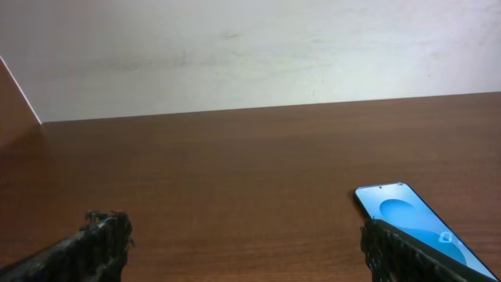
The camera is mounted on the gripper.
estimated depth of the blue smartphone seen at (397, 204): 31.2 centimetres
